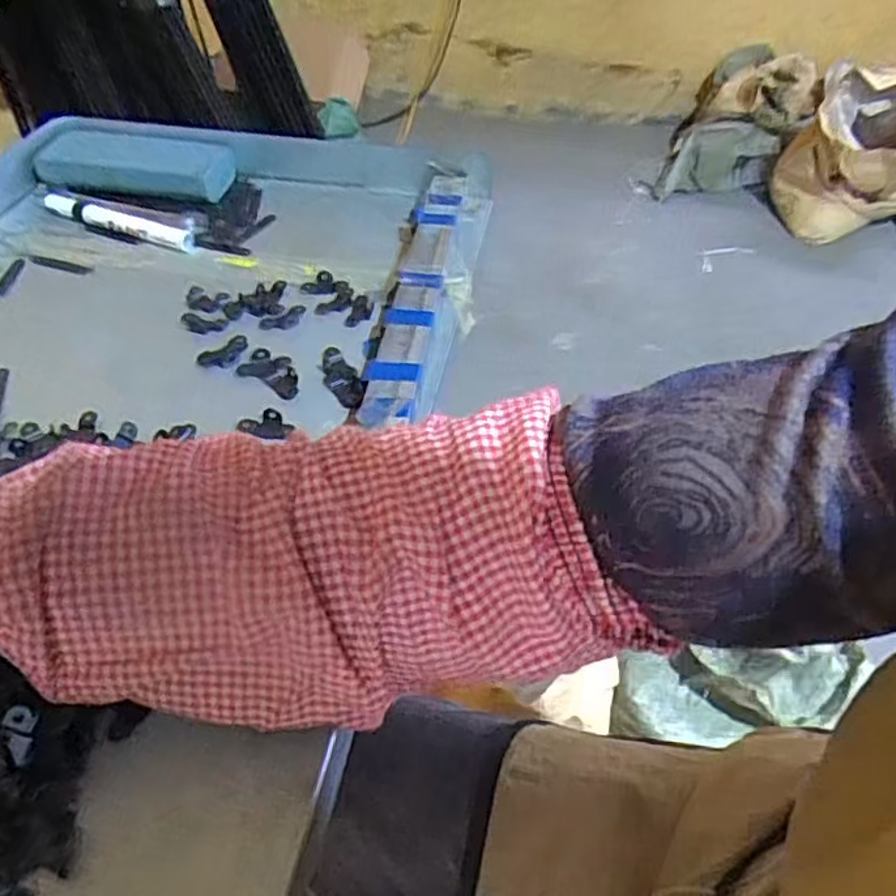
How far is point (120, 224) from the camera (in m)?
0.605
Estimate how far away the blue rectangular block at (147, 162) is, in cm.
65.2
